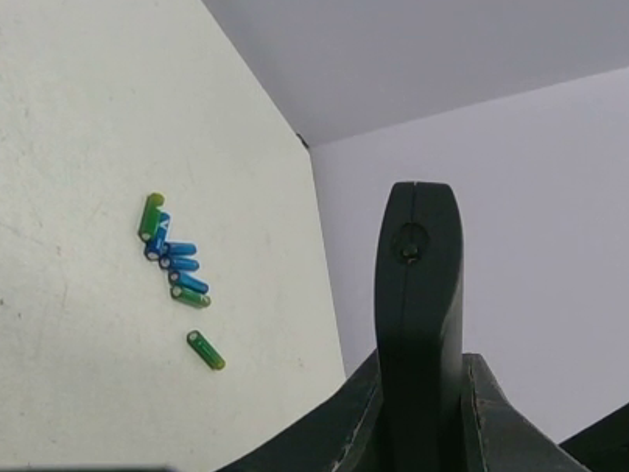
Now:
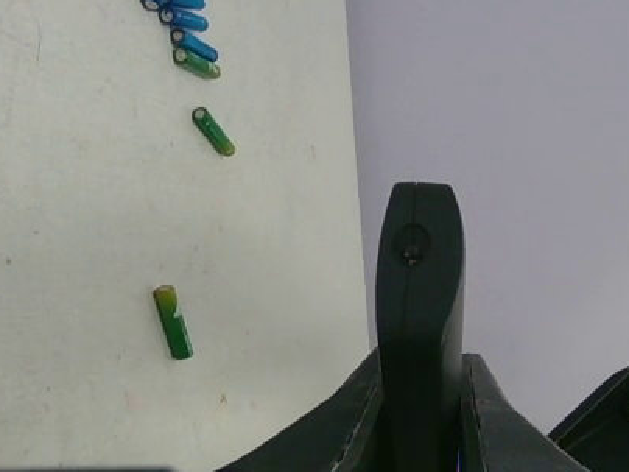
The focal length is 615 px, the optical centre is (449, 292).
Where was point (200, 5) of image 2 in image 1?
[192, 251]
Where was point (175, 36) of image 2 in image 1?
[172, 277]
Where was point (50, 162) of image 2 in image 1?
[68, 383]
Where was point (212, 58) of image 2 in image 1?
[203, 290]
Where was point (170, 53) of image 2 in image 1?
[168, 290]
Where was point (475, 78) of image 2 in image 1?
hidden
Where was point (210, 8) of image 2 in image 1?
[202, 253]
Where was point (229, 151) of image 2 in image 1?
[220, 365]
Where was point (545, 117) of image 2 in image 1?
[510, 303]
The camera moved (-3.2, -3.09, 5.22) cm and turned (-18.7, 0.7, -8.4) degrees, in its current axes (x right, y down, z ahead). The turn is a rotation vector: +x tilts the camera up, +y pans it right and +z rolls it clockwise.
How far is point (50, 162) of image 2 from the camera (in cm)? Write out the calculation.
Same point in image 1: (68, 383)
Lens distortion: too large to triangulate
Estimated depth ≈ 26.3 cm
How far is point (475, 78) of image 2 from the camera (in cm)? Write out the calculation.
Same point in image 1: hidden, so can't triangulate
Estimated depth ≈ 82.6 cm
